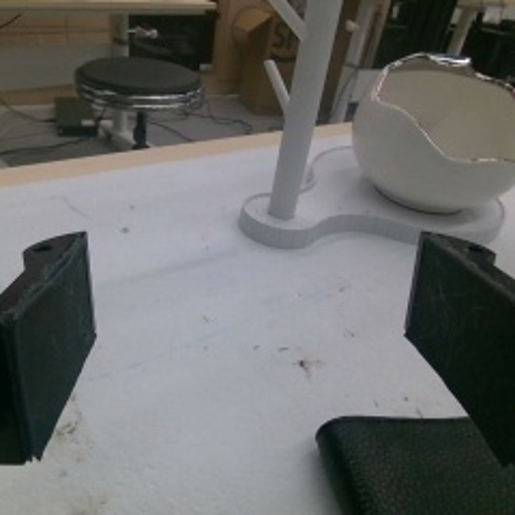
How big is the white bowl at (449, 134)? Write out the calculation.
Physical size ≈ 12.1 cm
Opposite edges: (369, 93), (513, 181)
Size in pixels = √((513 − 369)² + (181 − 93)²) = 169 px
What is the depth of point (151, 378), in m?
0.218
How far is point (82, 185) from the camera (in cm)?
37.0
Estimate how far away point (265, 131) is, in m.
2.395
